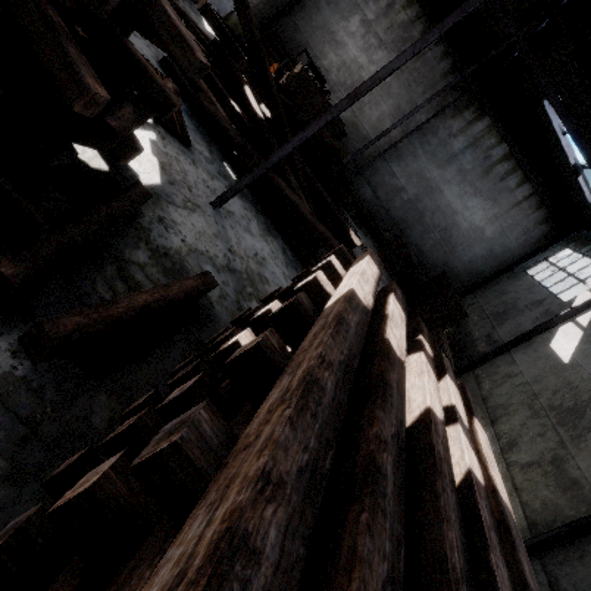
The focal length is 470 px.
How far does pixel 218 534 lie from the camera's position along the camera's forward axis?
1.05 metres

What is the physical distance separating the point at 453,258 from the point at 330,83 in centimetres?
1018

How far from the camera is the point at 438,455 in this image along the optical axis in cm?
285

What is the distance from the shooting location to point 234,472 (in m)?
1.36

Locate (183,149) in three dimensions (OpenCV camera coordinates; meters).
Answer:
(-1.90, -2.49, 8.05)

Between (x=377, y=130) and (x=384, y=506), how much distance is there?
877 inches

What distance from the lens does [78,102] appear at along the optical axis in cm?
360

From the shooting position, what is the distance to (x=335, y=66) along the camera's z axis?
21.7 metres

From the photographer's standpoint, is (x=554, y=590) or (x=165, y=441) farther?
(x=554, y=590)

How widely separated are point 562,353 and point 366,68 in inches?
603

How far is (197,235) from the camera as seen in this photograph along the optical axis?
6655mm

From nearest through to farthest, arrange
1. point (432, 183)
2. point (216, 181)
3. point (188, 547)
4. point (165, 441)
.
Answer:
point (188, 547), point (165, 441), point (216, 181), point (432, 183)

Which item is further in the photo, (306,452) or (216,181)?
(216,181)

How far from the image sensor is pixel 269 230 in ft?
31.5

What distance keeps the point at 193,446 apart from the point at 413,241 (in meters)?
22.5

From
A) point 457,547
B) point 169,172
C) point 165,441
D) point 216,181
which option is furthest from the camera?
point 216,181

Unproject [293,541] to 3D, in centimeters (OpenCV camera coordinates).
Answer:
(0, 63, 122)

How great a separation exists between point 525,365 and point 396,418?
1287 centimetres

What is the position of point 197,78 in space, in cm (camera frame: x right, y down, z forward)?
(-106, -237, 516)

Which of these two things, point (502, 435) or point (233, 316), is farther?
point (502, 435)

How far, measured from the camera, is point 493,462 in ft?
14.0

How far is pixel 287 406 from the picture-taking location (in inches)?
64.5

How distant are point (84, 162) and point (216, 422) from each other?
4636mm
